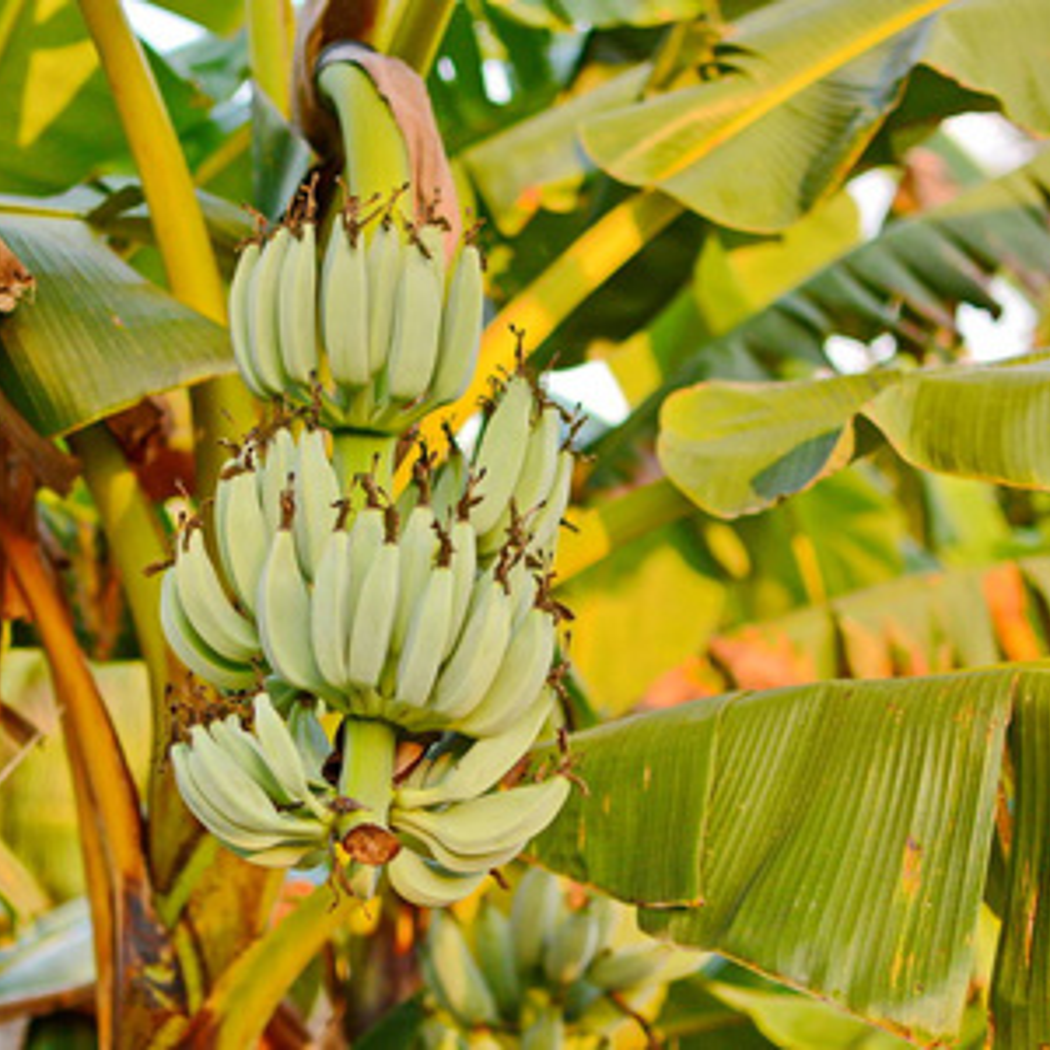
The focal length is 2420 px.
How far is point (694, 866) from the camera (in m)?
1.92
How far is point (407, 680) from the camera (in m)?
1.67
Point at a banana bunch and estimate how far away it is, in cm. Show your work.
Position in the image: (355, 600)
Endpoints: (180, 537), (551, 666)
Apparent size = √((551 - 180)² + (666 - 537)²) = 393 px
True size ≈ 27.5 cm
Distance from the camera = focal length · true size / apparent size = 2420 · 27.5 / 393 = 169.3 cm
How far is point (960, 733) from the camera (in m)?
1.89
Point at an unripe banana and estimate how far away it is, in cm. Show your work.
Position in the image: (348, 306)
Endpoints: (341, 218), (351, 390)
Apparent size = √((351 - 341)² + (390 - 218)²) = 172 px
True size ≈ 12.8 cm
Distance from the camera = focal length · true size / apparent size = 2420 · 12.8 / 172 = 180.1 cm
